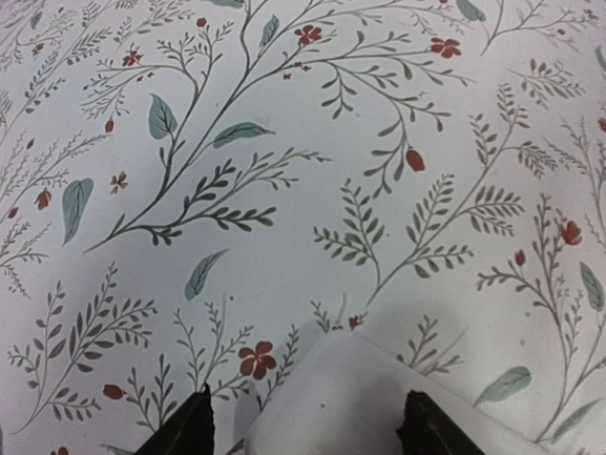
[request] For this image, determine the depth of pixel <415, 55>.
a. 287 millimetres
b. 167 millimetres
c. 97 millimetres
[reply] b
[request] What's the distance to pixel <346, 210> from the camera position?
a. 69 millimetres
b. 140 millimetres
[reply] b
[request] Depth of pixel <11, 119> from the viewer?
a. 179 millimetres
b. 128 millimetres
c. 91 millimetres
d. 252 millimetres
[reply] a
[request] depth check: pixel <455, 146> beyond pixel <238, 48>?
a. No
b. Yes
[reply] a
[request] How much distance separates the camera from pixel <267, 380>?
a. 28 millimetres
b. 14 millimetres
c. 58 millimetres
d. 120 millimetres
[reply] d
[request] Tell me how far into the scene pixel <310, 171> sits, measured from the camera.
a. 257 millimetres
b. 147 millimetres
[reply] b
